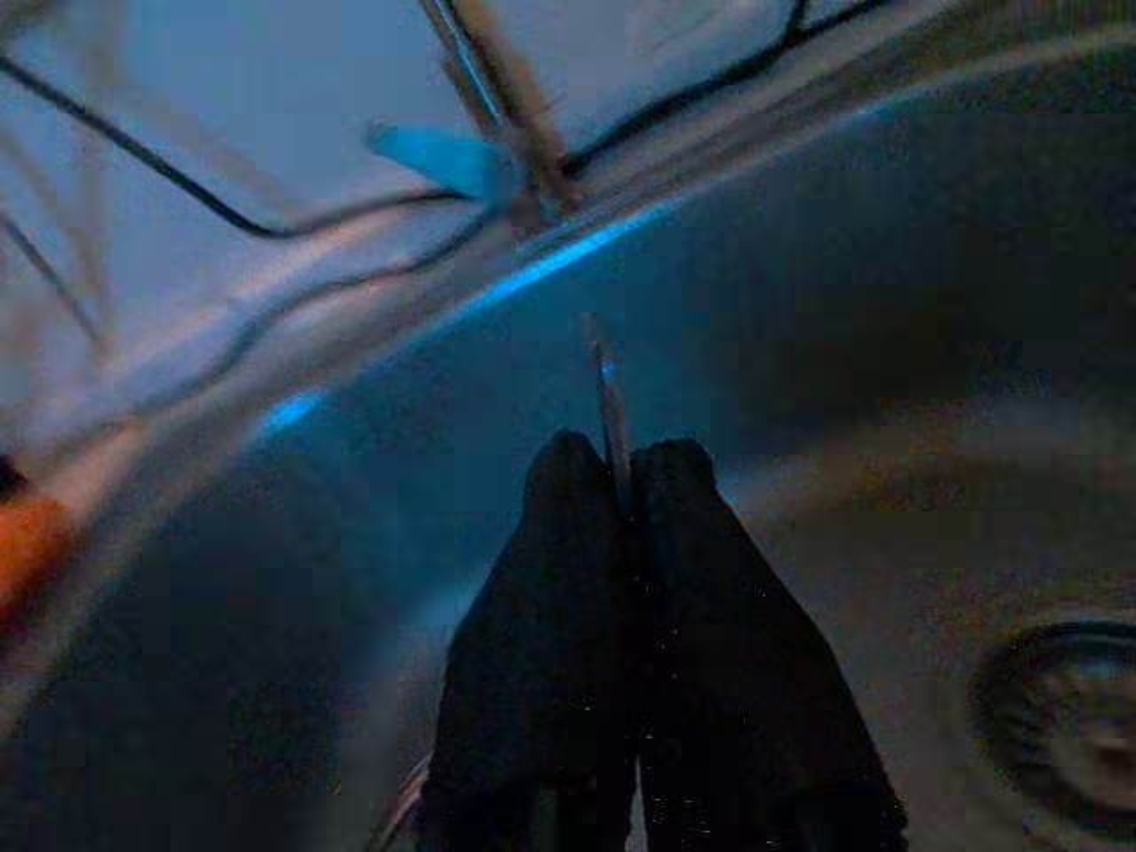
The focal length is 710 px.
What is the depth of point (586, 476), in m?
0.086
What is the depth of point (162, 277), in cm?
40.6
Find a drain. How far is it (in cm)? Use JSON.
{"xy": [1055, 693], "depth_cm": 27.0}
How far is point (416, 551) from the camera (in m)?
0.387
